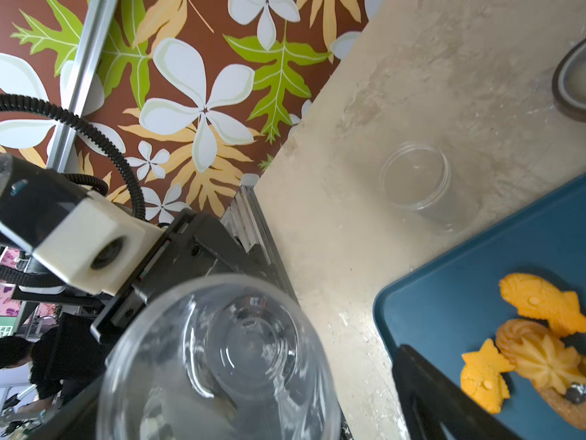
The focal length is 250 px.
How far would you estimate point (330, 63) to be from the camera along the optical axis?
60.0cm

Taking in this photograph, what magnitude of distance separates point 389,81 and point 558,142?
0.811ft

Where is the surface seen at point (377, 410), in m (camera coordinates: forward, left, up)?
(0.326, -0.105, -0.225)

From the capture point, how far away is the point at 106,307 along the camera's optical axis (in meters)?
0.159

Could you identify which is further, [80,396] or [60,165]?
[60,165]

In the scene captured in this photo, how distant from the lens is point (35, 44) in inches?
14.31

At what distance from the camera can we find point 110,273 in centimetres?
11.4

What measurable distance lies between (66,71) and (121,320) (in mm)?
484

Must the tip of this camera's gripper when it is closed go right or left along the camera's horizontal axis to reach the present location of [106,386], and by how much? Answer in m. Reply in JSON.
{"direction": "left", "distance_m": 0.046}

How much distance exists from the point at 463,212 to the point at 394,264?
10.0 centimetres

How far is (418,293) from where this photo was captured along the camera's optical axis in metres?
0.325

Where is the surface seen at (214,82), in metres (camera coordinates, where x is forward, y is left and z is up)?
(0.515, 0.170, 0.276)

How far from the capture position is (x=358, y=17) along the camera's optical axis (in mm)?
560

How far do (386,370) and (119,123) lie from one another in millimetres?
627

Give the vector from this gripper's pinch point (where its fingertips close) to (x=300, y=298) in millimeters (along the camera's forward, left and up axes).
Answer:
(361, -21, -84)

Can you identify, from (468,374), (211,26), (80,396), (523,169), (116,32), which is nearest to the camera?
(80,396)

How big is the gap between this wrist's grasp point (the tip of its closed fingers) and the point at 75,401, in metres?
0.061

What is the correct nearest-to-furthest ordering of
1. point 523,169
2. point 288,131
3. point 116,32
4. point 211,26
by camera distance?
point 523,169 < point 116,32 < point 211,26 < point 288,131

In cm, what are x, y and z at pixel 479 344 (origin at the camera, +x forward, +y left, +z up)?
(27.5, -19.1, -12.0)

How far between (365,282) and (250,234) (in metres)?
0.325

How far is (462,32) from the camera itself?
14.76 inches

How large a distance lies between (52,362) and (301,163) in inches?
98.69

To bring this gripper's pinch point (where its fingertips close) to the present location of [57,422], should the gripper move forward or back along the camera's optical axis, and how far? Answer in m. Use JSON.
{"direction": "back", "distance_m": 0.040}

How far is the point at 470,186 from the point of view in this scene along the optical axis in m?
0.319

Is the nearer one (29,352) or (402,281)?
(402,281)

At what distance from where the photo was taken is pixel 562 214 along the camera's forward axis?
0.848 ft
